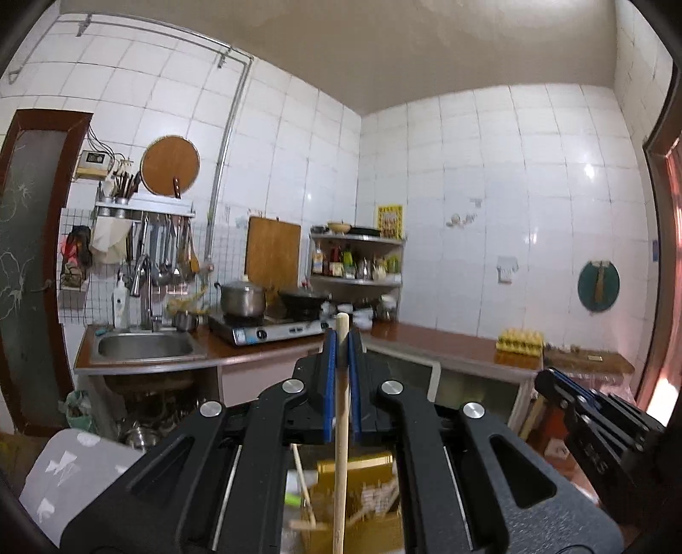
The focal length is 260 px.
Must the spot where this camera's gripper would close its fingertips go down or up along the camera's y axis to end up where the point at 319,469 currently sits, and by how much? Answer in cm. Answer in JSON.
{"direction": "down", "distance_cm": 21.7}

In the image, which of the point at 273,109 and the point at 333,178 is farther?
the point at 333,178

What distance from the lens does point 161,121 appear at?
1.083 metres

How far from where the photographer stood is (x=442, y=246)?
6.125 feet

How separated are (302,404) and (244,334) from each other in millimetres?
1142

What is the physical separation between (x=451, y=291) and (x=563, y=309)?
33.76 inches

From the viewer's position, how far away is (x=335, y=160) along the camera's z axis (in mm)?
2194

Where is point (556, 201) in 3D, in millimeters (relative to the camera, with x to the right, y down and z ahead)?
(1448, -473, 1280)

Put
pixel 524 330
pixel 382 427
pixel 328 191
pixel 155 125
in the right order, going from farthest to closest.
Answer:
pixel 328 191
pixel 524 330
pixel 155 125
pixel 382 427

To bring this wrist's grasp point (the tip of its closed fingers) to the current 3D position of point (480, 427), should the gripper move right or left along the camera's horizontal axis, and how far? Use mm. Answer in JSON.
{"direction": "right", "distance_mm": 39}

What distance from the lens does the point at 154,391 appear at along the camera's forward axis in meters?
0.789

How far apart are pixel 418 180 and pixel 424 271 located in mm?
752

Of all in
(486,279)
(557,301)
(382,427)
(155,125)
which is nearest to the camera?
(382,427)

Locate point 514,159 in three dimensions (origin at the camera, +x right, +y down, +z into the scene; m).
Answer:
(1.249, -0.810, 1.476)

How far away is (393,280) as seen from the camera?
2.015m

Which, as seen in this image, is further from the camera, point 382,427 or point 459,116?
point 459,116

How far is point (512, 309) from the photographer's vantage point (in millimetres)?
1496

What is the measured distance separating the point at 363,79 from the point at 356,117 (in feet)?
1.948

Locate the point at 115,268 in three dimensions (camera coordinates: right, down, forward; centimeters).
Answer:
(-118.3, -1.6, 100.3)

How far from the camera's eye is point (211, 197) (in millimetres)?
1417

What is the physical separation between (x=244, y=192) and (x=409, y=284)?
139.7cm

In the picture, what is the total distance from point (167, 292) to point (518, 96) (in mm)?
2792

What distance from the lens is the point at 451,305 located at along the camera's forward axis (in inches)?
71.02

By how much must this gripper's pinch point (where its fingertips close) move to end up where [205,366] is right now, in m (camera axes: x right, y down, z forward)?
(-0.532, 0.338, 0.760)

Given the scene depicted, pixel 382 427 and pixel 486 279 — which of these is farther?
pixel 486 279

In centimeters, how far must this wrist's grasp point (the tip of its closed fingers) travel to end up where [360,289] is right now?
207.2

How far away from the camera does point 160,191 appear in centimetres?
115.6
